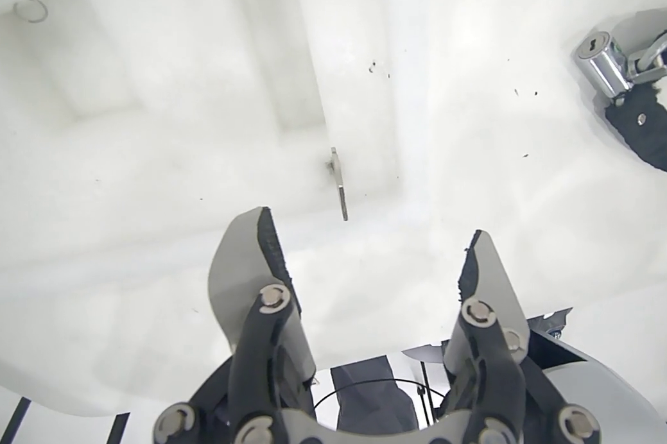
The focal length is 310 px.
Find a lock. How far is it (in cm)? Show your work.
Pixel: (610, 70)
Edges: (578, 65), (665, 64)
Span in the image = √((665 - 578)² + (65 - 64)²) = 87 px
Actual span ≈ 4.1 cm
Distance from the camera = focal length × actual span / span in the image = 310 × 4.1 / 87 = 14.6 cm
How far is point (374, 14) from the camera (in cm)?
13.7
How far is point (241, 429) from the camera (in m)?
0.061
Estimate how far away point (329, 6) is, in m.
0.131
